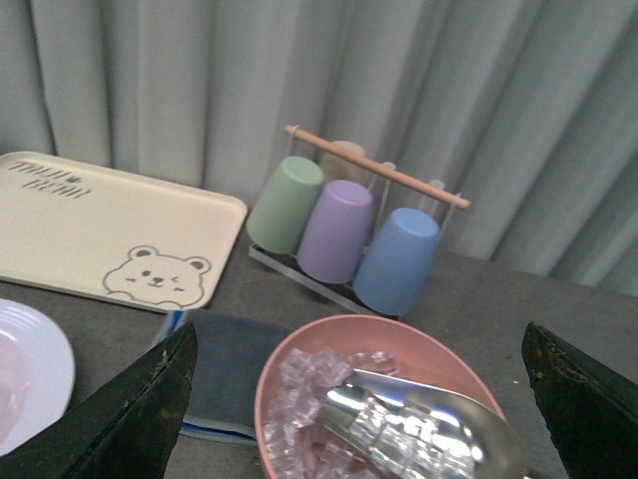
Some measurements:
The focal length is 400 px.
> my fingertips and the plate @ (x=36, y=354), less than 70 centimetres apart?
Yes
